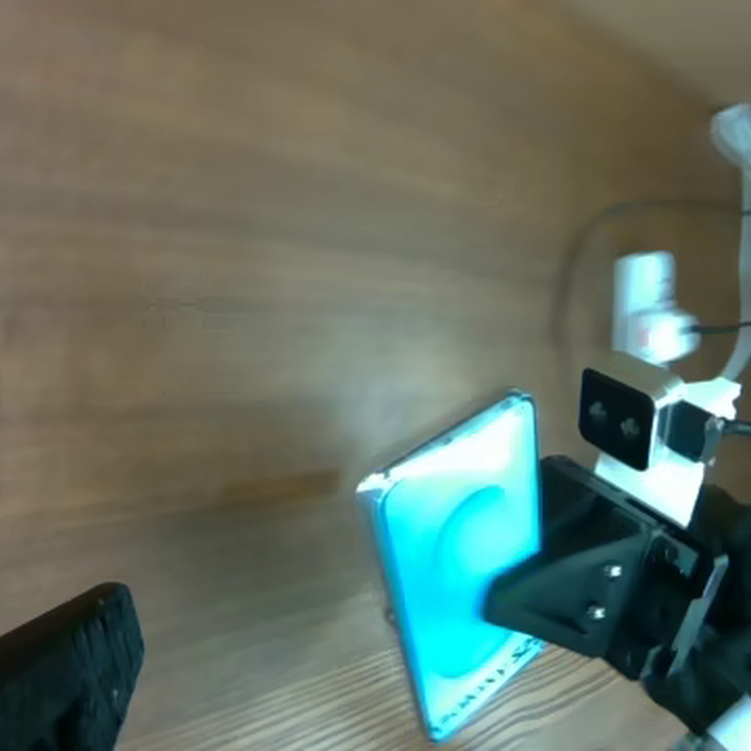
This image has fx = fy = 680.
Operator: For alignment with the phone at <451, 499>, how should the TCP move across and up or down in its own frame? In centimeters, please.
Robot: left 0.7 cm; down 6.7 cm
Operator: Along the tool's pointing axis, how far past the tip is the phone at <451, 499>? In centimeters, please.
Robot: 11.9 cm
